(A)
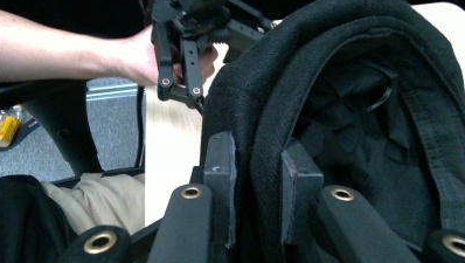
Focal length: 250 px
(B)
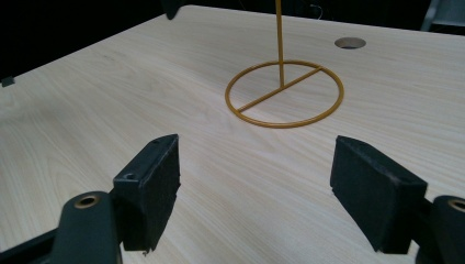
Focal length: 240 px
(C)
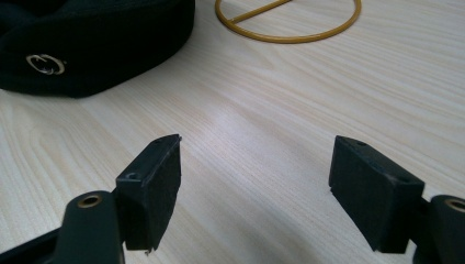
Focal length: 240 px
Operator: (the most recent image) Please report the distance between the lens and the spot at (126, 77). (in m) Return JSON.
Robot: {"answer_m": 0.211}
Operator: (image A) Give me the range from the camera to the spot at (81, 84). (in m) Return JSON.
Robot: {"answer_m": 0.398}
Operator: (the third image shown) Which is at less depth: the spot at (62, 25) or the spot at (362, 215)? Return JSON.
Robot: {"answer": "spot at (362, 215)"}
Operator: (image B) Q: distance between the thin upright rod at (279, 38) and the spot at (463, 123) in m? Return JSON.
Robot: {"answer_m": 0.213}
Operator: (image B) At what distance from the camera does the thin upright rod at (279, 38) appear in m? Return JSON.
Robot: {"answer_m": 0.286}
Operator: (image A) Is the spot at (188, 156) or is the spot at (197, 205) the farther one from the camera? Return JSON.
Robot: {"answer": "spot at (188, 156)"}
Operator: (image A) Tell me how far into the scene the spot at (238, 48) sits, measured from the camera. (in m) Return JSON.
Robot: {"answer_m": 0.234}
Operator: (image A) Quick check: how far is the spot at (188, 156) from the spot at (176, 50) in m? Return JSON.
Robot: {"answer_m": 0.144}
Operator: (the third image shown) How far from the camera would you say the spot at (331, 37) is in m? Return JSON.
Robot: {"answer_m": 0.227}
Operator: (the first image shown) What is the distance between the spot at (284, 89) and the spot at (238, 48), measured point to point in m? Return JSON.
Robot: {"answer_m": 0.155}
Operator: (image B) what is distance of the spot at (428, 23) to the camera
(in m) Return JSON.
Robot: {"answer_m": 1.293}
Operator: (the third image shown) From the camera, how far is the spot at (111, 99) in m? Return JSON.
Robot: {"answer_m": 0.199}
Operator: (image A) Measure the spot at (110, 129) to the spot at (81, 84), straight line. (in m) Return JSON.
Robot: {"answer_m": 0.831}
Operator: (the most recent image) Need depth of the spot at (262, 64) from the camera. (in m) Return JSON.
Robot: {"answer_m": 0.212}
